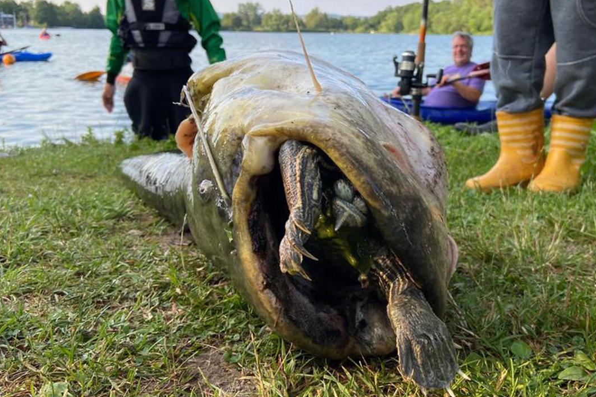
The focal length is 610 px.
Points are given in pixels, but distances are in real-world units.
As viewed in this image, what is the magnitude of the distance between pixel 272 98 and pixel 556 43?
2.51 m

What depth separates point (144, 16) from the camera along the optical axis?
556cm

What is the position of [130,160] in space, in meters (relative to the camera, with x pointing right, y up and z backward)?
(-1.02, 0.23, -3.71)

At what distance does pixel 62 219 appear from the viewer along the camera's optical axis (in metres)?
2.76

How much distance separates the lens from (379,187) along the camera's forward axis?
4.49 feet

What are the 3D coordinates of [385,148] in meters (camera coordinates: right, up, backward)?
(0.22, 0.13, -1.55)

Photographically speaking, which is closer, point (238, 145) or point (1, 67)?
point (238, 145)

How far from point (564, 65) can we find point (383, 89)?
39.1 feet

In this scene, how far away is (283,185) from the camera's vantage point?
1.45 metres

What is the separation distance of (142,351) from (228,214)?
45 centimetres

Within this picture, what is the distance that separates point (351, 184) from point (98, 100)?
43.9 ft

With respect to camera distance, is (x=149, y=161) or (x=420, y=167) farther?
(x=149, y=161)

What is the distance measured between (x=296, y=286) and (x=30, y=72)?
67.9ft

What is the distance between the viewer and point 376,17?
334 inches

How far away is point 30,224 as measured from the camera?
2.62m

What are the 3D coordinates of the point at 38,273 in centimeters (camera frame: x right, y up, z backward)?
(-90, -26, -212)

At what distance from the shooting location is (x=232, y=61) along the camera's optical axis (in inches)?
84.7

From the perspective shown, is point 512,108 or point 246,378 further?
point 512,108

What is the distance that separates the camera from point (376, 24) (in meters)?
8.94

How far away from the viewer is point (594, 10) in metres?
3.26

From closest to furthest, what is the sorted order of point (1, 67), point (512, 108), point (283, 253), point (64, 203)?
point (283, 253) → point (64, 203) → point (512, 108) → point (1, 67)

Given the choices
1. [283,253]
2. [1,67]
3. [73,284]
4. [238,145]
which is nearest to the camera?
[283,253]

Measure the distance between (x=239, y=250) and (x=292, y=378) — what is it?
35 cm
